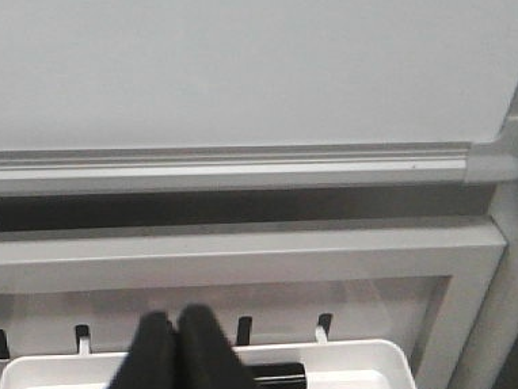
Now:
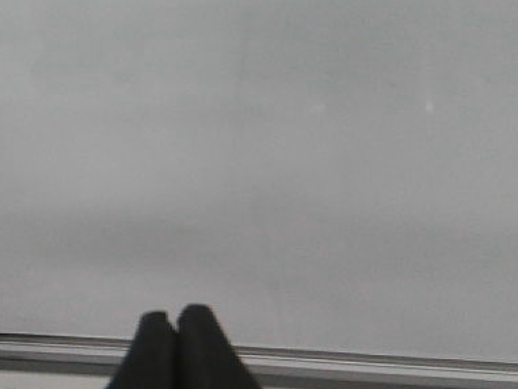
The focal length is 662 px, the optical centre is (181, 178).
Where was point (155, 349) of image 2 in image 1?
on the gripper
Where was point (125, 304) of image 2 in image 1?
out of view
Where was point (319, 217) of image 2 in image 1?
out of view
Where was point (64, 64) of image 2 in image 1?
out of view
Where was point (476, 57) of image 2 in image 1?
out of view
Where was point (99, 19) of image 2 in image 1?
out of view
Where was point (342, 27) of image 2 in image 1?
out of view
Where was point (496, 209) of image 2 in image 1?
out of view
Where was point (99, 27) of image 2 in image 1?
out of view
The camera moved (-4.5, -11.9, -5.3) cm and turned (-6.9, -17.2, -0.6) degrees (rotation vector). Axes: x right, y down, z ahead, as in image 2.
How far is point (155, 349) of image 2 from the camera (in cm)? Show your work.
Same point in image 1: it moves with the camera, so can't triangulate
Depth: about 9.6 cm
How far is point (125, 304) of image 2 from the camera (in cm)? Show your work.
Same point in image 1: out of view, so can't triangulate
Depth: about 30.7 cm
